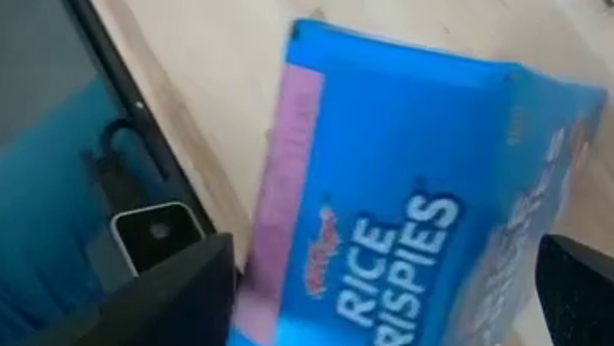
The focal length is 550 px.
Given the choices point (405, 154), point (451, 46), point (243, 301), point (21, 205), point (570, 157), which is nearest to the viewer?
point (405, 154)

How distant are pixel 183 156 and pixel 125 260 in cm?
7.1

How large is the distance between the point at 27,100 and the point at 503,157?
2138mm

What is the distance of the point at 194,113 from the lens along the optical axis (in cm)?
28.4

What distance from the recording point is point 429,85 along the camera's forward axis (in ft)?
0.275

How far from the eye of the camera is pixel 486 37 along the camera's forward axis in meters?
0.196

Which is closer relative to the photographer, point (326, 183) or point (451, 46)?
point (326, 183)

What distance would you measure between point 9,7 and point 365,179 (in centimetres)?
222.0

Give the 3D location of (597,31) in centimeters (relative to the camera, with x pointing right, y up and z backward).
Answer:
(9.7, 4.7, -17.5)

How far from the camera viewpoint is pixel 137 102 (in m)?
0.307

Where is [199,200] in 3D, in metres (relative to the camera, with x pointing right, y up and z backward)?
(-0.055, -0.014, -0.288)

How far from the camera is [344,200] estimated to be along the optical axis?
9.3 centimetres

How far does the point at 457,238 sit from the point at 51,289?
0.509 m

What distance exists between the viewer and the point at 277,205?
0.101 m

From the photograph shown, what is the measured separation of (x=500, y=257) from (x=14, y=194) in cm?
51.7

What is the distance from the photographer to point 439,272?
8.7 cm

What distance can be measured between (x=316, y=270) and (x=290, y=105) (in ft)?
0.098

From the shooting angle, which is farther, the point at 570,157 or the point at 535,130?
the point at 570,157

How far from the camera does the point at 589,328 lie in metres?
0.085

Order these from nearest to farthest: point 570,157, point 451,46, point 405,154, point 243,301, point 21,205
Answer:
1. point 405,154
2. point 243,301
3. point 570,157
4. point 451,46
5. point 21,205

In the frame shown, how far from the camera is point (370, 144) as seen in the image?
8.9 cm

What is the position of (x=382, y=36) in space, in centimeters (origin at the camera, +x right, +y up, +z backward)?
(3.1, 5.6, -21.9)

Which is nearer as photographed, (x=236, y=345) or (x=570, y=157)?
(x=236, y=345)
